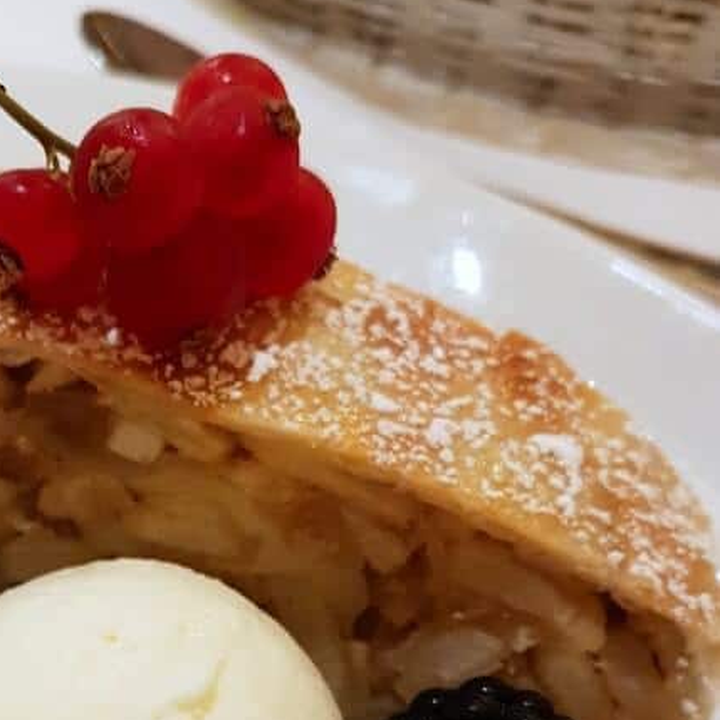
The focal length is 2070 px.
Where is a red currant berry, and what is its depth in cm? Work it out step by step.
Position in the image: (135, 180)
Opposite edges: (128, 108), (143, 247)
Size in pixels = √((143 − 128)² + (247 − 108)²) = 140 px
Real size ≈ 1.4 cm
Distance from the camera = focal length × real size ÷ size in pixels = 2070 × 1.4 ÷ 140 = 20.7 cm
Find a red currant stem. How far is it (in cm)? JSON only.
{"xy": [27, 120], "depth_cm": 21.5}
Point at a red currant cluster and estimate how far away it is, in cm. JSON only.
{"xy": [165, 208], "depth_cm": 21.5}
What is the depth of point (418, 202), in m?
0.28
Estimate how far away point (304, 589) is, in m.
0.25
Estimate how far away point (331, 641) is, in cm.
24.7
